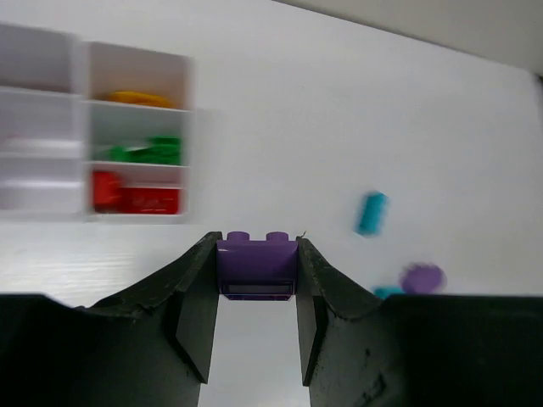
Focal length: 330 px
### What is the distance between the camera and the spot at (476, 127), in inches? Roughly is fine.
26in or so.

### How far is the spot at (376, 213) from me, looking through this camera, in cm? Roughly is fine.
Close to 50cm.

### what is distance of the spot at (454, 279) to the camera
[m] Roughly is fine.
It's 0.57m away.

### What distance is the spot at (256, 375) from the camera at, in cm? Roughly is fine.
Looks like 42cm.

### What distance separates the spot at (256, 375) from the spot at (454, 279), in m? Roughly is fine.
Looks like 0.38m.

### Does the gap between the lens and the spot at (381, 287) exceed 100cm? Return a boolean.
false

